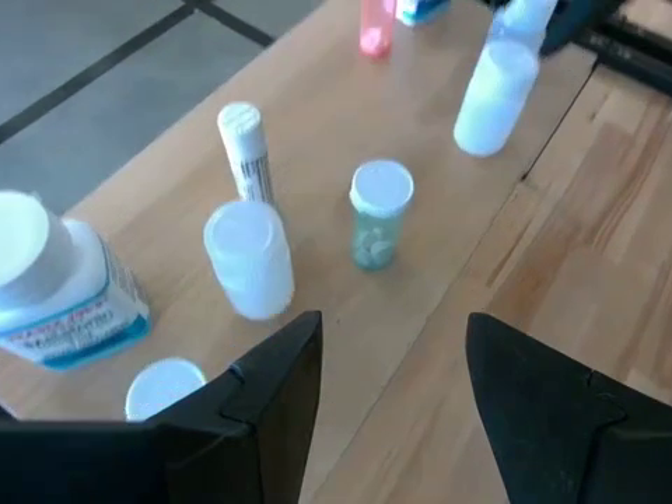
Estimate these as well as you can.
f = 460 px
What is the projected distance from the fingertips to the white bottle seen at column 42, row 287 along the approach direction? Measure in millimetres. 46
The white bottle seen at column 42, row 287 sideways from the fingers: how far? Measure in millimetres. left 121
